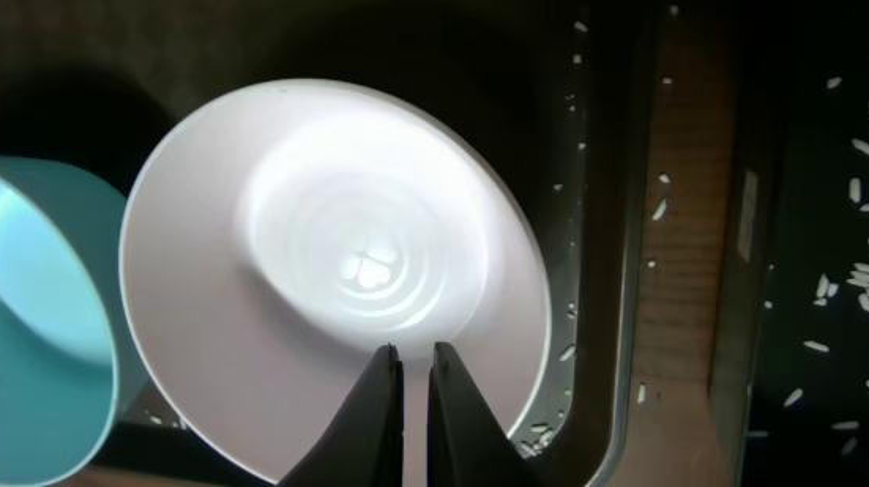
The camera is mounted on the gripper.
Along the approach axis, how far is the white bowl seen at (327, 235) ahead of the jaws? Round it.

8 cm.

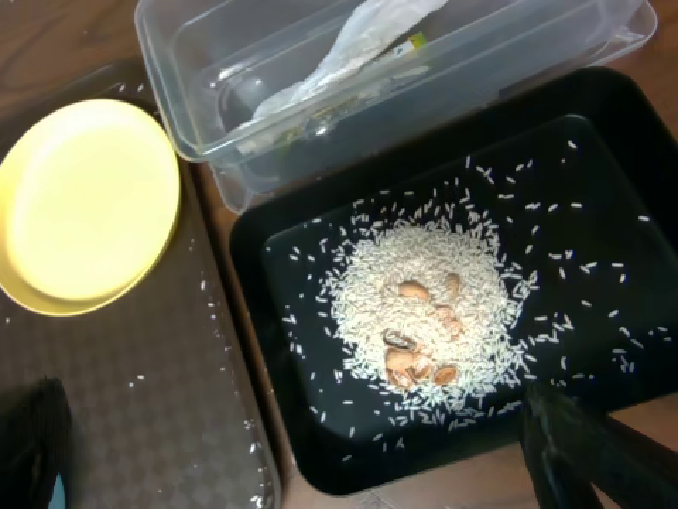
Along the approach axis, how far is the brown tray seen at (171, 451) ahead of the jaws? Round it.

17 cm.

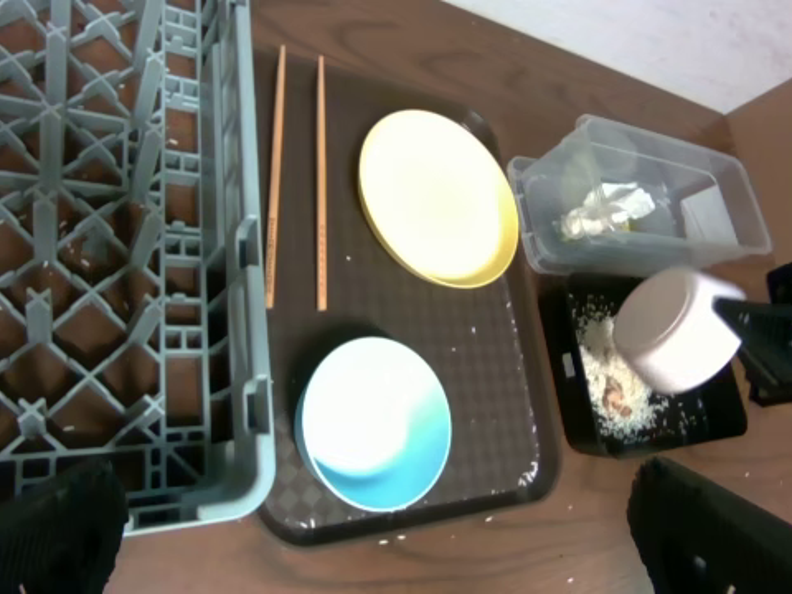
Along the approach axis, how far is the light blue bowl seen at (372, 410) ahead of the jaws? Round it.

27 cm.

